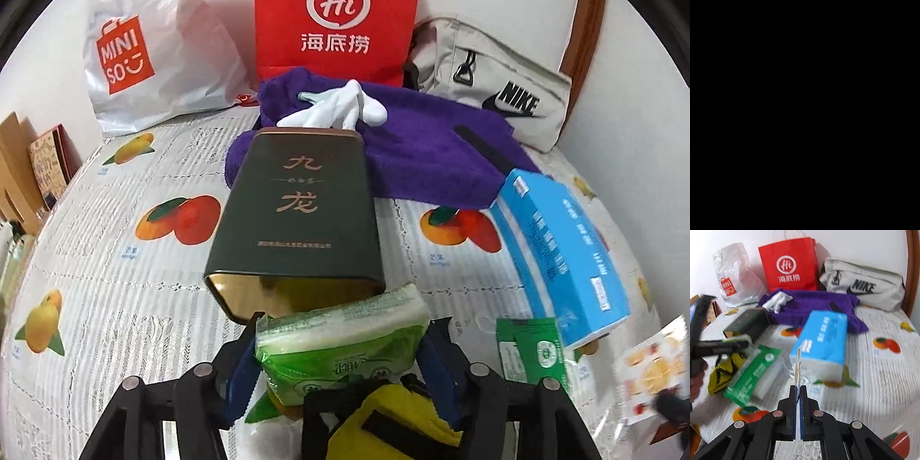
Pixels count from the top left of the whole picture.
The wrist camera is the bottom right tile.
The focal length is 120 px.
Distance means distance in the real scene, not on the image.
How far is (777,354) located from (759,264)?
600 millimetres

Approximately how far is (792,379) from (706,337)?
432 mm

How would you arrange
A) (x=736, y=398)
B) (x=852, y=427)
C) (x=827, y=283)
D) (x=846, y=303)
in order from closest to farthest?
(x=852, y=427) → (x=736, y=398) → (x=846, y=303) → (x=827, y=283)

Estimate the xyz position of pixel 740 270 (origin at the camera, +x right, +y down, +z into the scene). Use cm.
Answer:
(-27.1, -33.5, 41.1)

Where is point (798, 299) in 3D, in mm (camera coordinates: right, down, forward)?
(-26, -189, 494)

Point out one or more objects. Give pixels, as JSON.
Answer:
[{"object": "thin flat packet", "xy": [798, 364]}]

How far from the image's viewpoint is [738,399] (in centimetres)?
15.8

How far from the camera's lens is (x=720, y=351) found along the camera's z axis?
0.17 meters

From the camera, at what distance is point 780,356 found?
226 mm

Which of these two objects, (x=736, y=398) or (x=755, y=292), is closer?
(x=736, y=398)

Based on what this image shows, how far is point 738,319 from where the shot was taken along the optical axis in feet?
1.01

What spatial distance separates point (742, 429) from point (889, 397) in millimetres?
233

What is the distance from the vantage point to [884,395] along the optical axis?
0.18 metres

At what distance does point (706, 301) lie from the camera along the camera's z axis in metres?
0.15

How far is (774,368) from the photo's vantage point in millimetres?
215

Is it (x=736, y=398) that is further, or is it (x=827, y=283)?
(x=827, y=283)

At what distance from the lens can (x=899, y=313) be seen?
0.40m

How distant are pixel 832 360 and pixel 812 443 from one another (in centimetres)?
13.0
